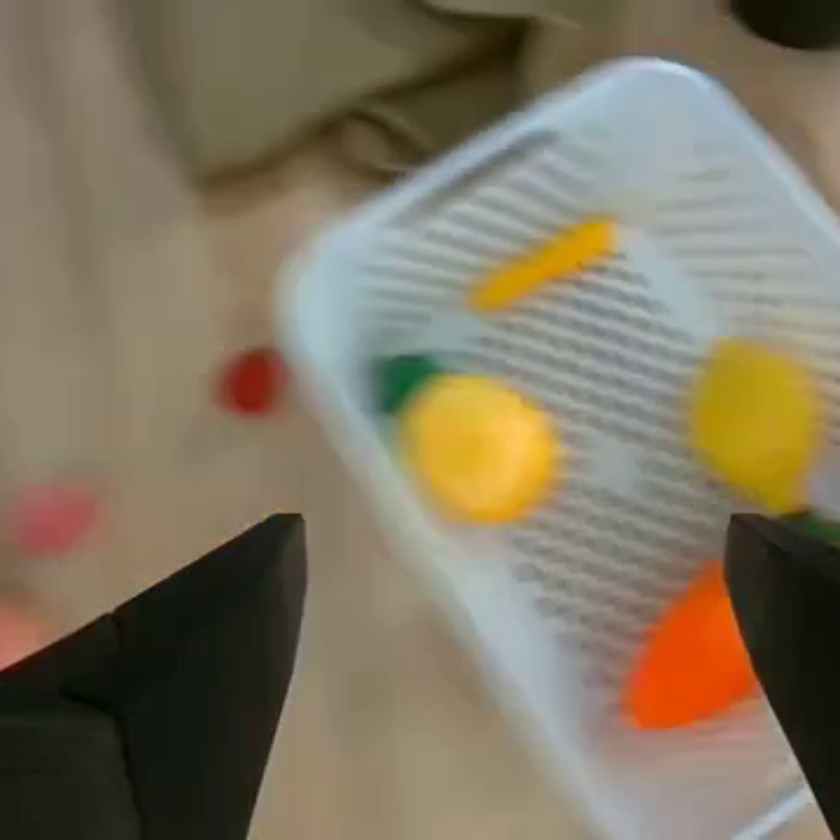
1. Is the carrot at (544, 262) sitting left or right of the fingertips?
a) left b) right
b
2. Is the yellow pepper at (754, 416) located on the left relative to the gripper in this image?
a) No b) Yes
a
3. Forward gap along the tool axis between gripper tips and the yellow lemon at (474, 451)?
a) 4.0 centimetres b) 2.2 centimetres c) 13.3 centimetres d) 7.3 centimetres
c
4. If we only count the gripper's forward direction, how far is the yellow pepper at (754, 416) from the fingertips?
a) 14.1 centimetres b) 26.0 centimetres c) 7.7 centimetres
a
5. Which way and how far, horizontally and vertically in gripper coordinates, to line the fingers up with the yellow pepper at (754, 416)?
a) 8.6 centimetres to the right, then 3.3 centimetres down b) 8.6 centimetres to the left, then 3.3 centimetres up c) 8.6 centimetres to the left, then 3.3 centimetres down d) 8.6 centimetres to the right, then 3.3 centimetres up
a
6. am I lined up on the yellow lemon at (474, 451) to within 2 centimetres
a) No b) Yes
a
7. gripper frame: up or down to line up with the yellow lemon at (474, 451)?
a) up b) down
b
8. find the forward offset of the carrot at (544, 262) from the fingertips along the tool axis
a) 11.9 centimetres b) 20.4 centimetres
b
